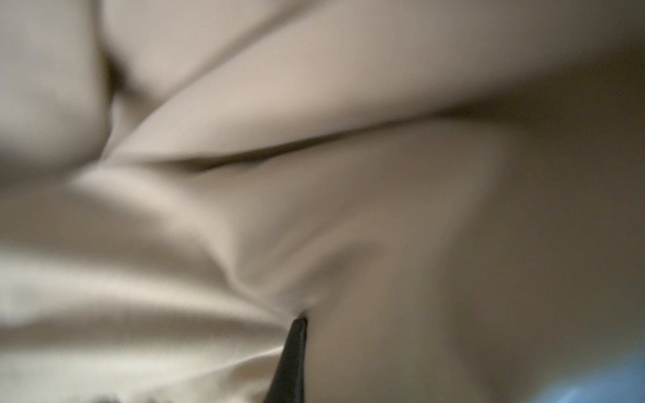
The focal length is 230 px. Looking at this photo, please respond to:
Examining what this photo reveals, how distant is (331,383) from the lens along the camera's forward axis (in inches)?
2.52

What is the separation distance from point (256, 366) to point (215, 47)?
129 mm

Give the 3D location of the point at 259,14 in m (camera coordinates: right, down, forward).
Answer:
(-0.013, -0.047, 0.061)

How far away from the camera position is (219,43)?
65mm

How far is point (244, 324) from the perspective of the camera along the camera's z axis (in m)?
0.105

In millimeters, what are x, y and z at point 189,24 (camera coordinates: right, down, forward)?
(-34, -48, 65)

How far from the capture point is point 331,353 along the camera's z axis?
0.074 meters

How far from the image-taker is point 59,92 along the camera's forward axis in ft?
0.250

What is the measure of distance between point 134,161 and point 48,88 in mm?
36

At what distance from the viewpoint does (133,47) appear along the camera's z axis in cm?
7.0

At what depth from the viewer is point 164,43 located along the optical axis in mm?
68

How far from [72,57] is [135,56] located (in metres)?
0.021

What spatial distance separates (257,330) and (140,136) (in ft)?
0.291

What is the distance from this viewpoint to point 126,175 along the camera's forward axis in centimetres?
7.9

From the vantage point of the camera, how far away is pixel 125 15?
0.067m

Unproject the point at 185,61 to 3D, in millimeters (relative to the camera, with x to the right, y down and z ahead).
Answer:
(-37, -40, 69)

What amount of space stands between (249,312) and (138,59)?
9.9 centimetres
